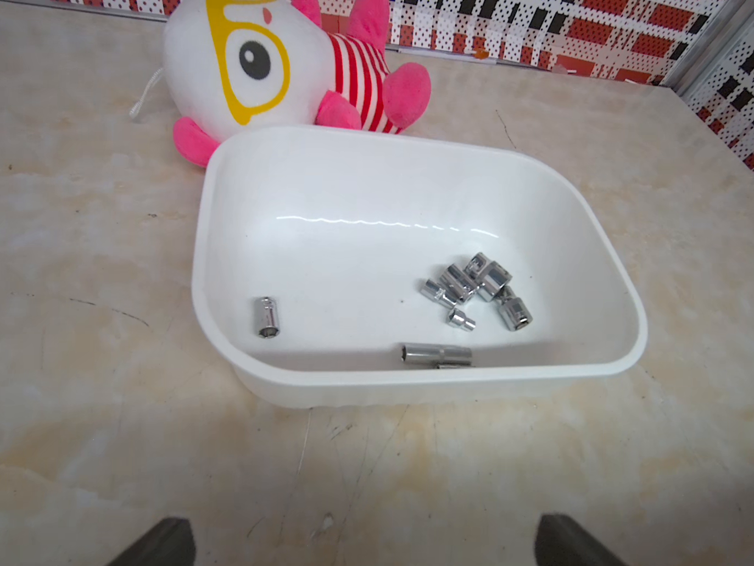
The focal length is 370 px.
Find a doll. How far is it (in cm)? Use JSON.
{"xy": [262, 62], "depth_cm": 24.8}
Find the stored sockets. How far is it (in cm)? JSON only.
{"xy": [480, 288], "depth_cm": 27.3}
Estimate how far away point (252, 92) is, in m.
0.25
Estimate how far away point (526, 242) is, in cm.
29.4
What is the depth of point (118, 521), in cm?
17.0
